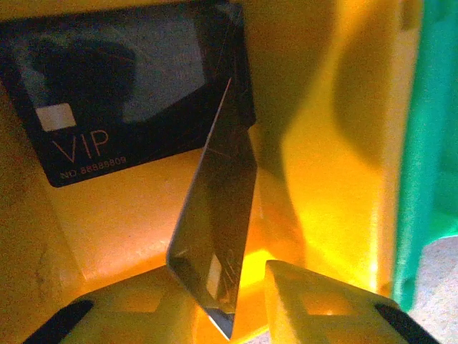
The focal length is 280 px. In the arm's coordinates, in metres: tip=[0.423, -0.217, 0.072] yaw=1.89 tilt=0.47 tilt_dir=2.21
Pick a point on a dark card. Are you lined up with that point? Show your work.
Dark card: pixel (218, 236)
Spot straight below the gripper: (232, 273)
Offset right in the picture ≈ -0.003 m
Offset up in the picture ≈ 0.014 m
Picture right, in the arm's axes = (cos(yaw), sin(yaw)) = (cos(1.89), sin(1.89)) = (-0.314, 0.949)
Picture up, in the arm's axes = (-sin(yaw), cos(yaw)) = (-0.949, -0.314)
Move = offset right · picture right + offset up · picture up = -0.003 · (-0.314, 0.949) + 0.014 · (-0.949, -0.314) = (-0.012, -0.007) m
New position = tip + move = (0.423, -0.217) + (-0.012, -0.007) = (0.411, -0.224) m
Distance to move = √((-0.012)² + (-0.007)²) = 0.014 m
Lined up (within 0.02 m)? 0.014 < 0.02, so yes
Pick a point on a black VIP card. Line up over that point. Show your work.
Black VIP card: pixel (107, 107)
Spot straight below the gripper: (232, 273)
Offset right in the picture ≈ -0.030 m
Offset up in the picture ≈ 0.051 m
Picture right, in the arm's axes = (cos(yaw), sin(yaw)) = (cos(1.89), sin(1.89)) = (-0.314, 0.949)
Picture up, in the arm's axes = (-sin(yaw), cos(yaw)) = (-0.949, -0.314)
Move = offset right · picture right + offset up · picture up = -0.030 · (-0.314, 0.949) + 0.051 · (-0.949, -0.314) = (-0.039, -0.044) m
New position = tip + move = (0.423, -0.217) + (-0.039, -0.044) = (0.384, -0.261) m
Distance to move = √((-0.039)² + (-0.044)²) = 0.059 m
Lined up already (within 0.02 m)? 0.059 ≥ 0.02, so no
